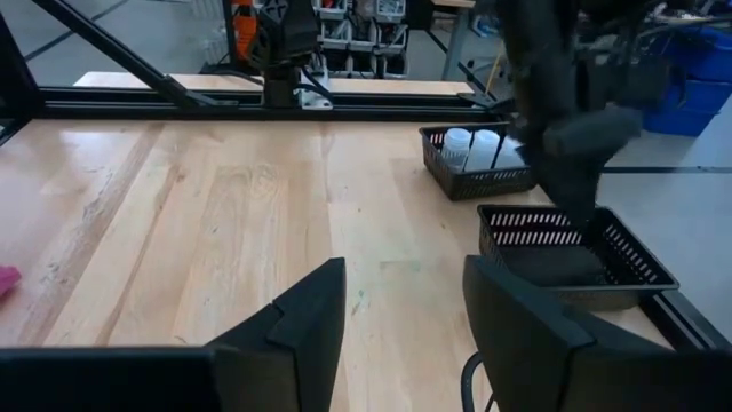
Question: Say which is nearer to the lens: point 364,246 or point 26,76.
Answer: point 364,246

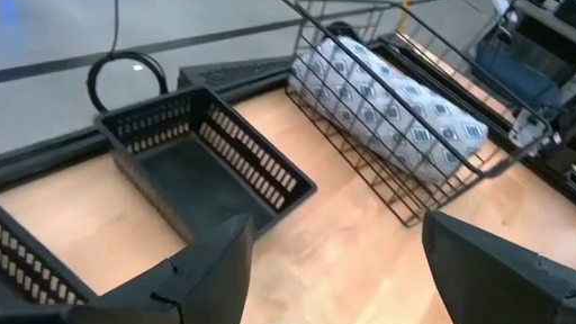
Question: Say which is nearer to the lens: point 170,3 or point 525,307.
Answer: point 525,307

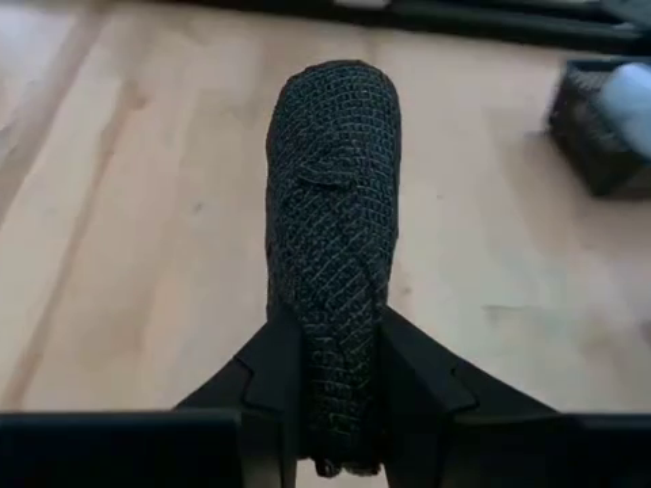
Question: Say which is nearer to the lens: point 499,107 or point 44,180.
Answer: point 44,180

